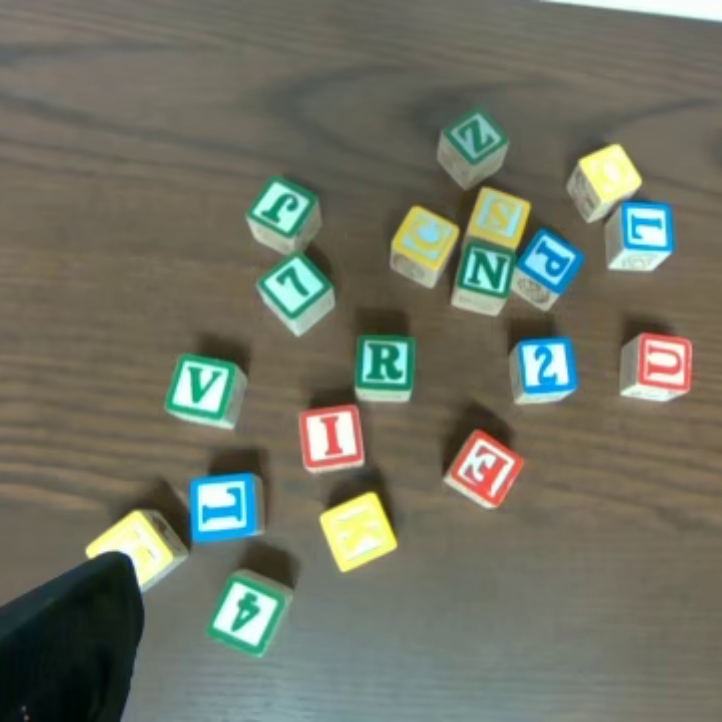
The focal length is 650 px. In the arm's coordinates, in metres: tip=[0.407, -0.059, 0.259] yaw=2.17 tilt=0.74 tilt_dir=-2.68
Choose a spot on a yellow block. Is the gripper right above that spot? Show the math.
Yellow block: pixel (359, 540)
Where the gripper would land: (384, 557)
Error right in the image ~ -0.012 m
Error up in the image ~ 0.008 m
Image right, in the arm's axes = (cos(yaw), sin(yaw)) = (cos(2.17), sin(2.17)) = (-0.564, 0.826)
Image up, in the arm's axes = (-sin(yaw), cos(yaw)) = (-0.826, -0.564)
Move = error right * image right + error up * image up = -0.012 * (-0.564, 0.826) + 0.008 * (-0.826, -0.564) = (0.000, -0.014) m
Goal = tip + move = (0.407, -0.059) + (0.000, -0.014) = (0.407, -0.073) m
Distance to move = sqrt(0.000**2 + (-0.014)**2) = 0.014 m
Lined up (within 0.02 m)? 0.014 < 0.02, so yes
